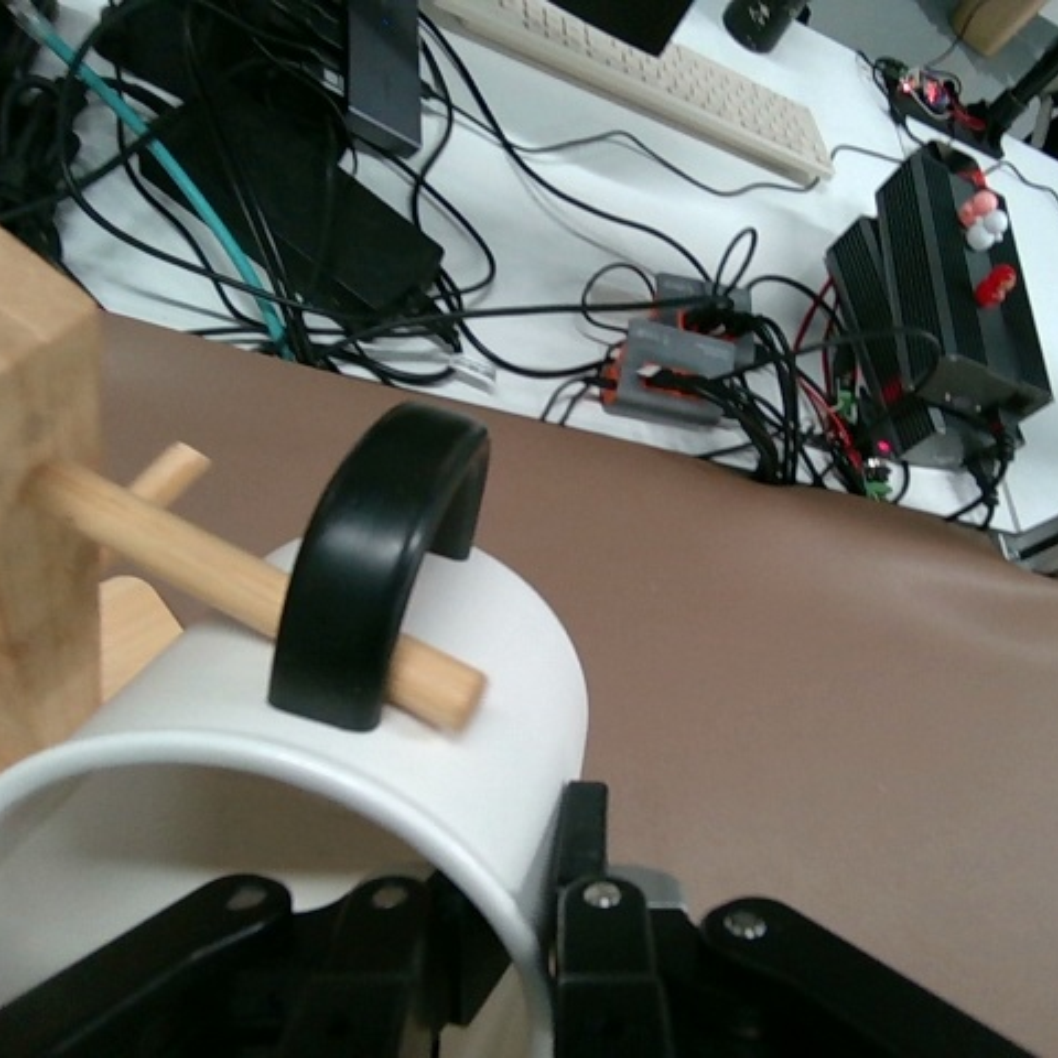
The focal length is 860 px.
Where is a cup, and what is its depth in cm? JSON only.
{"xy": [188, 783], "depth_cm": 17.3}
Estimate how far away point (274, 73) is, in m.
0.57
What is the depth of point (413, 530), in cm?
12.0
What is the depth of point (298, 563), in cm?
12.1
